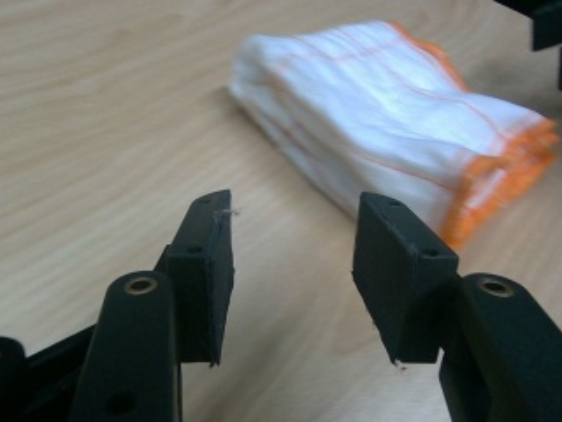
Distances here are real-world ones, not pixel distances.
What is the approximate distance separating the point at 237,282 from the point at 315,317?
0.033 m

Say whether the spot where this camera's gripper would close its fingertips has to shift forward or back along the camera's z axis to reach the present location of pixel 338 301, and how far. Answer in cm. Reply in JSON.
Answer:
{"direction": "forward", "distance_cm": 3.9}

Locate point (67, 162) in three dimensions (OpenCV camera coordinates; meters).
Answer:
(-0.100, -0.023, 0.172)

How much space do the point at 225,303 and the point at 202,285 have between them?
17 millimetres

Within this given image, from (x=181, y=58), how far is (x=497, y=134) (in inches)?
7.08

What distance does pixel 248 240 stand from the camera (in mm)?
163

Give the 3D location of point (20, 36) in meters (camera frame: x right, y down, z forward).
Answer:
(-0.160, -0.107, 0.223)

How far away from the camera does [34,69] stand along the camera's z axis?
0.207 metres

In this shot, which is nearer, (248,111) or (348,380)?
(348,380)

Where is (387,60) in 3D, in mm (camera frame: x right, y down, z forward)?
(59, -84, 216)

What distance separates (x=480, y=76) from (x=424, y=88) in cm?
9.7

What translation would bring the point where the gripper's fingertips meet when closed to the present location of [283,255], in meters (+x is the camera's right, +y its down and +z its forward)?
(-0.002, 0.011, 0.047)

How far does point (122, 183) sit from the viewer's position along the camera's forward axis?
0.170 metres

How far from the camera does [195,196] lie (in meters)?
0.173

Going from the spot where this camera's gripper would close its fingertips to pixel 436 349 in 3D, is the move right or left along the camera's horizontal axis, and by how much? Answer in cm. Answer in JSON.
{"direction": "right", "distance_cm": 2.9}

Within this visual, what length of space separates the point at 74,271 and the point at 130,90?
0.370 ft

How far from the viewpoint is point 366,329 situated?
14.8 cm

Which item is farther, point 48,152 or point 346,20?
point 346,20

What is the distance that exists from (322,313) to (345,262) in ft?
0.086

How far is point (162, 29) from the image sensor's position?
251 mm

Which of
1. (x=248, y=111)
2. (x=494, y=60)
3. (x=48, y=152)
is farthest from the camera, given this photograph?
(x=494, y=60)

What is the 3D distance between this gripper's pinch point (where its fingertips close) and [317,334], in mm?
49

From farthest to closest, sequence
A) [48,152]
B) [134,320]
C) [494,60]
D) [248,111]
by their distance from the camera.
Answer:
[494,60] > [248,111] > [48,152] > [134,320]

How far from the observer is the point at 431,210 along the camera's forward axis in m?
0.158

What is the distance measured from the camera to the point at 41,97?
0.637 ft

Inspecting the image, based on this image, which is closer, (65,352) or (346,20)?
(65,352)

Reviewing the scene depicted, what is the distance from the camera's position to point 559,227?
0.198 meters
